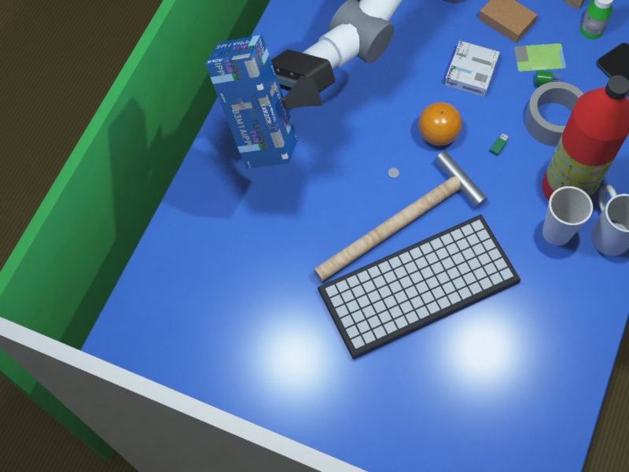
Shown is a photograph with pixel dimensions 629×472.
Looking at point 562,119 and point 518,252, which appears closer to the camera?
point 518,252

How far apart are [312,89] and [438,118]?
0.962ft

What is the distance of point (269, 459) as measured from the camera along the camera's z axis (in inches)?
44.31

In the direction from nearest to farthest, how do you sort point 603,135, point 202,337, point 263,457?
point 263,457 → point 603,135 → point 202,337

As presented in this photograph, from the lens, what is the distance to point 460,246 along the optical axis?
1.501 metres

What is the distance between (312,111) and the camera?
1.634m

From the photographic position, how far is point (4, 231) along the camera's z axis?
2387mm

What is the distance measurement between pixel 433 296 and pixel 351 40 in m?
0.423

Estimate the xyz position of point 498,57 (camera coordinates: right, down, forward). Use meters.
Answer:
(0.328, -0.320, 1.645)

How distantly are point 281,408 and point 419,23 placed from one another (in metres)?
0.762

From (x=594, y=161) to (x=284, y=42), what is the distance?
618 mm

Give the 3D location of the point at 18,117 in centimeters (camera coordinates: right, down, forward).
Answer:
(-81.3, -32.5, 252.9)

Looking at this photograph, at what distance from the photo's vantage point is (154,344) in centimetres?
146.3

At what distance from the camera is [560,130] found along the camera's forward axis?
61.04 inches

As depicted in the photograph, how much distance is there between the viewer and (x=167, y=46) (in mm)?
1612

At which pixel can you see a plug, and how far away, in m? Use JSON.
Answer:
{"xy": [498, 145], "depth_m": 1.585}

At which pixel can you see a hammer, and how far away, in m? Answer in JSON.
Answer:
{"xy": [407, 215], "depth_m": 1.518}

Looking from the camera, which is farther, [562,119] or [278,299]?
[562,119]

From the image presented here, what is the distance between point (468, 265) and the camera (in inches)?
58.69
